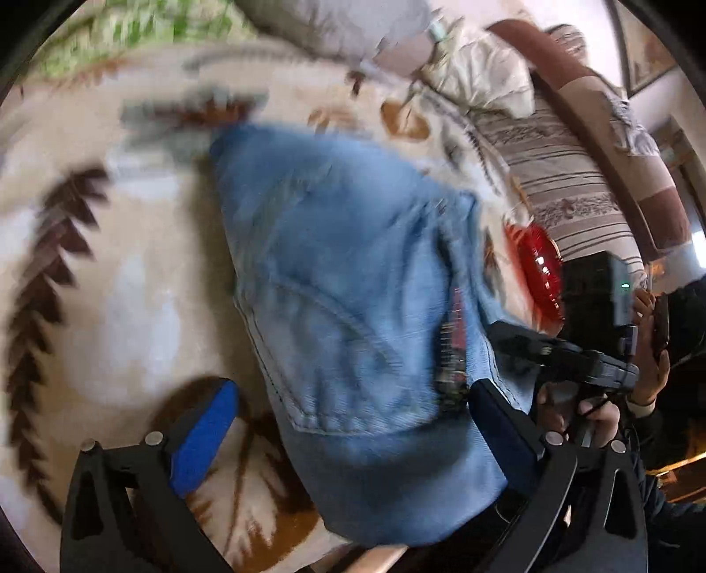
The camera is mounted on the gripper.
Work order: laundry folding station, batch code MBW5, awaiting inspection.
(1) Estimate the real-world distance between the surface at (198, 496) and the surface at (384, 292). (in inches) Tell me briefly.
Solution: I'd say 5.1 inches.
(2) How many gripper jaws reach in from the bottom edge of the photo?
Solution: Two gripper jaws reach in from the bottom edge.
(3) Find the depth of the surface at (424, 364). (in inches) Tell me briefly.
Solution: 4.1 inches, roughly.
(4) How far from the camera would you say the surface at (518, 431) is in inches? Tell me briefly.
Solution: 2.7 inches.
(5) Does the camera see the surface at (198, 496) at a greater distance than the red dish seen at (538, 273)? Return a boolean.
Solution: False
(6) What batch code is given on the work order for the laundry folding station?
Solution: The batch code is MBW5.
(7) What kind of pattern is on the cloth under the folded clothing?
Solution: Brown leaves on a pale background
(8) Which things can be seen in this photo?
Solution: There is a folded piece of blue denim clothing, a cloth beneath it, a shiny red object, a sofa, and gripper jaws.
